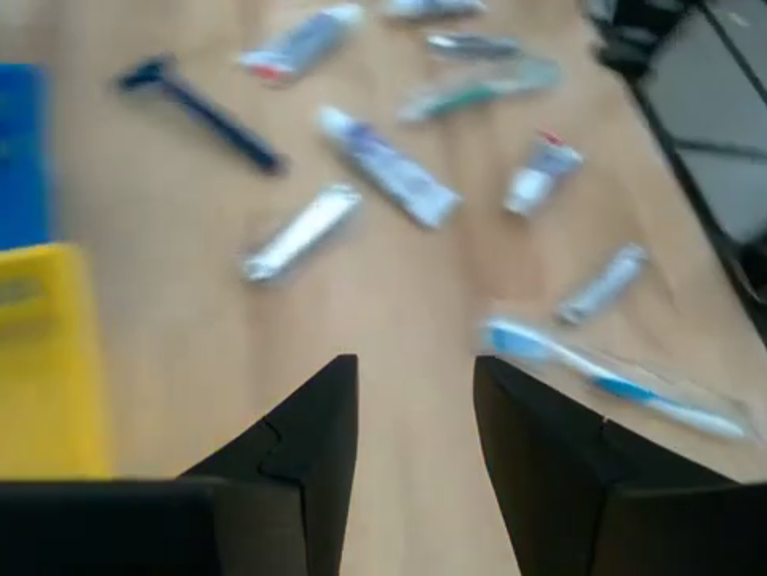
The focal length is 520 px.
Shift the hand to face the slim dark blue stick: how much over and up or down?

To line the gripper up with the slim dark blue stick, it should move 0.148 m to the left and 0.075 m up.

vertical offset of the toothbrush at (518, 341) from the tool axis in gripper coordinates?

The TCP, moving up or down in gripper coordinates to center on the toothbrush at (518, 341), needs to go 0.071 m down.

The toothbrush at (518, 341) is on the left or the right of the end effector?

To grasp the toothbrush at (518, 341), the jaws have to slide right.

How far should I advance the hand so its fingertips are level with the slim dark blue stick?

The remaining forward travel before the fingers are even with the slim dark blue stick is 0.252 m.

